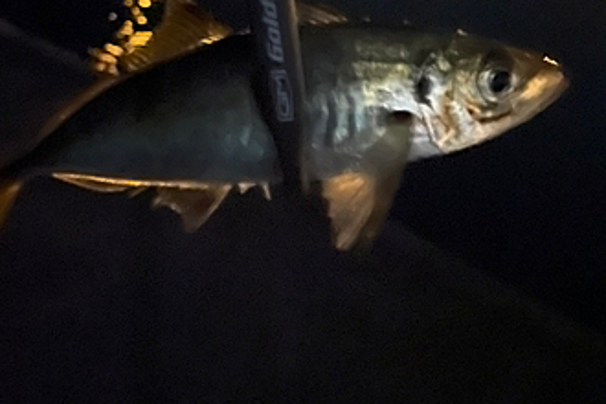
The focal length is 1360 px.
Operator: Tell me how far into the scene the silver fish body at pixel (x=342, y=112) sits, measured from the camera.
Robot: 41.0cm from the camera.
